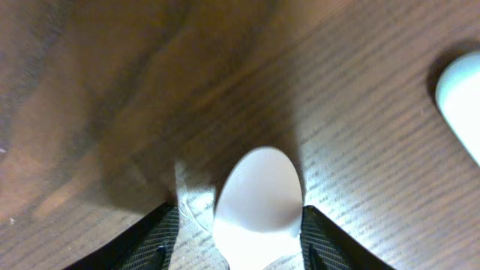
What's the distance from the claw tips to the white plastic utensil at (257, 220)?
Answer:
about 0.8 cm
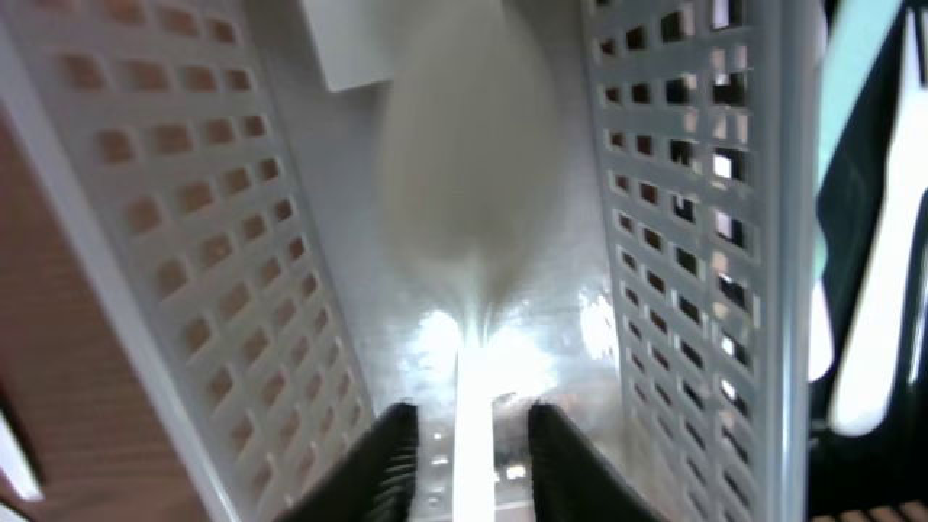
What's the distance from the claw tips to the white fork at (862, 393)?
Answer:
about 18.7 cm
